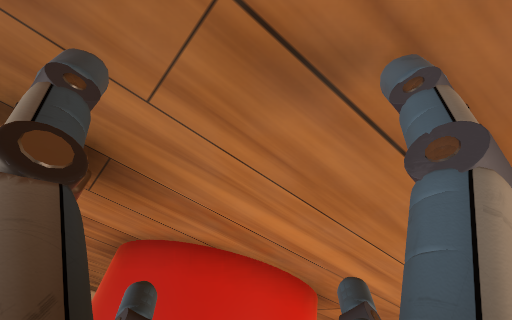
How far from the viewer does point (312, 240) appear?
11.49 inches

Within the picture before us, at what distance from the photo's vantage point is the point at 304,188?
219 mm

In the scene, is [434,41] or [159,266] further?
[159,266]

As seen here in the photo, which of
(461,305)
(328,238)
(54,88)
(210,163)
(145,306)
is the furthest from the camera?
(328,238)

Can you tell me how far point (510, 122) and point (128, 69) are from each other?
202 millimetres

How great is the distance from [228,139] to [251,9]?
0.289 ft

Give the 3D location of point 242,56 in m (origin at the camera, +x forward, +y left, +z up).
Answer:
(0.139, 0.007, 0.051)

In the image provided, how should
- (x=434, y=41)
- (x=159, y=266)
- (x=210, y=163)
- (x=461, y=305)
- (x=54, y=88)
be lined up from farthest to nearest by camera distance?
(x=159, y=266), (x=210, y=163), (x=434, y=41), (x=54, y=88), (x=461, y=305)

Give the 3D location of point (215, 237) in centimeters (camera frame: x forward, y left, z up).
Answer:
(33.8, 4.9, -9.3)

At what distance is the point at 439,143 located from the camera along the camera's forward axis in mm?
64

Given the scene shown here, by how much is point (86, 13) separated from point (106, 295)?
357mm

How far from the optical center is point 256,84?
0.494 feet

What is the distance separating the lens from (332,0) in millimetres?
112

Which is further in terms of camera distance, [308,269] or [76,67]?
[308,269]

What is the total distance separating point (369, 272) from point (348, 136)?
0.767 feet

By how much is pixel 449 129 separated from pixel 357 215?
0.602 feet

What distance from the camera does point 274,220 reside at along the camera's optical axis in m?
0.273

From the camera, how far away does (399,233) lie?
0.246 meters

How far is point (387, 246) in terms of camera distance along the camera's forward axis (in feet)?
0.886

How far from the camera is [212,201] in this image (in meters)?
0.266

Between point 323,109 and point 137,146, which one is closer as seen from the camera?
point 323,109

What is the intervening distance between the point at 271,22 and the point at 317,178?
11.7 cm

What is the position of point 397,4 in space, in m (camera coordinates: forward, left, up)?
(0.108, -0.054, 0.060)
